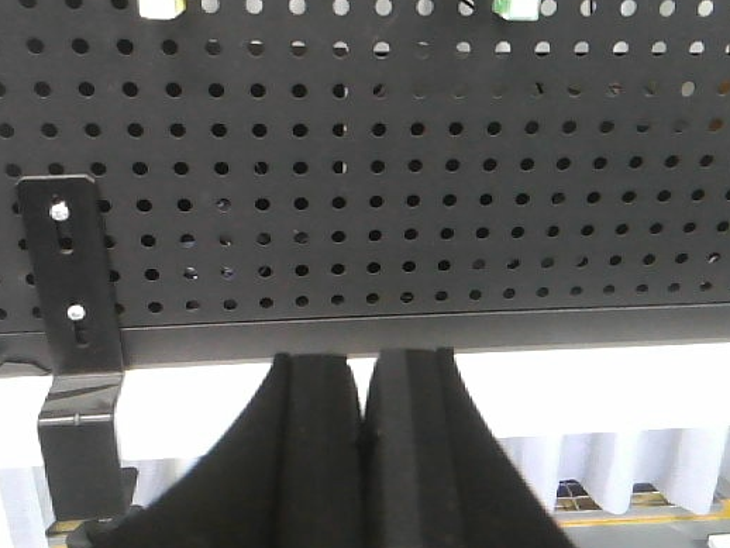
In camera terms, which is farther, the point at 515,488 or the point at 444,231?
the point at 444,231

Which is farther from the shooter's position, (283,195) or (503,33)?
(283,195)

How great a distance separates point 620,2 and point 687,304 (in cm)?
14.9

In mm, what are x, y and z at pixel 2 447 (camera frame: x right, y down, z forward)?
(-150, 71, 295)

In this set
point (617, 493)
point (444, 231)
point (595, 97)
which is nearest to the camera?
point (595, 97)

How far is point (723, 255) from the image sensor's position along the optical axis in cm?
32.2

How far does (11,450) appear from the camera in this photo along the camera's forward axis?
29.5 centimetres

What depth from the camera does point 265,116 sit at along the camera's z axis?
10.46 inches

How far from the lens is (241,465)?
0.267ft

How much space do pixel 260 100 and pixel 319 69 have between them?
2.6 centimetres

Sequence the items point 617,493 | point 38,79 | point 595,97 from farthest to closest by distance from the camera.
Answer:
point 617,493
point 595,97
point 38,79

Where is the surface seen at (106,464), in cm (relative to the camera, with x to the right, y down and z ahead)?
(-10.7, 7.8, 29.4)

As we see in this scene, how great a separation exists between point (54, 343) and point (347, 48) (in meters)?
0.17

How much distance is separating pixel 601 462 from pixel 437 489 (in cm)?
133.7

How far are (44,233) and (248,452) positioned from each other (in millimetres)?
225

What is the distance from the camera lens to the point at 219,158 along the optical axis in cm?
27.2

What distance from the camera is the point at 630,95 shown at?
0.28m

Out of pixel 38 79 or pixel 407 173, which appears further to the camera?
pixel 407 173

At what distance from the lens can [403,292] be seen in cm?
31.3

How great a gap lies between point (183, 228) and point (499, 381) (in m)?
0.16

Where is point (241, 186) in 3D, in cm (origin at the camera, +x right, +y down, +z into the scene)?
(-5.0, -3.5, 27.9)

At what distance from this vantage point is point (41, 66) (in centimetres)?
24.7

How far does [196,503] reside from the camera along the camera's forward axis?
0.07 meters
